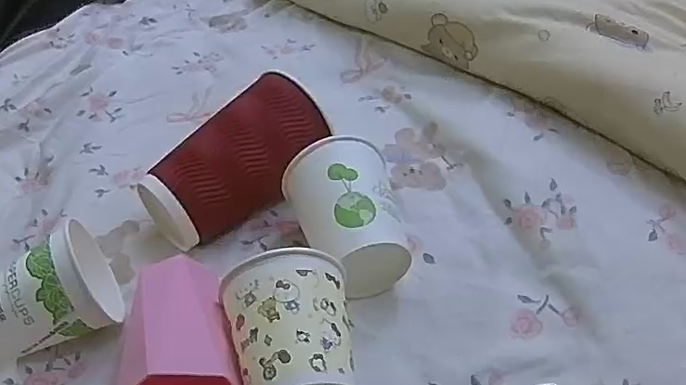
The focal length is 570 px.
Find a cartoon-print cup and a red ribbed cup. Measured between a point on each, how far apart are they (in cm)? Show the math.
Cartoon-print cup: pixel (291, 335), depth: about 26.6 cm
Red ribbed cup: pixel (235, 159), depth: about 38.5 cm
Offset in the image plane: about 10.5 cm
Depth offset = 38.5 - 26.6 = 11.9 cm
Distance = sqrt(offset in the image plane^2 + depth offset^2) = sqrt(10.5^2 + 11.9^2) = 15.9 cm
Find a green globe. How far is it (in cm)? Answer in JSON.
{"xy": [346, 210], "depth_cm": 33.0}
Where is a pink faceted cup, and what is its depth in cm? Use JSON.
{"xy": [174, 358], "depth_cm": 26.2}
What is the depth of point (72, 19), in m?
0.71
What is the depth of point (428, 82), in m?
0.49
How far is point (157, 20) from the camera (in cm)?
67.4
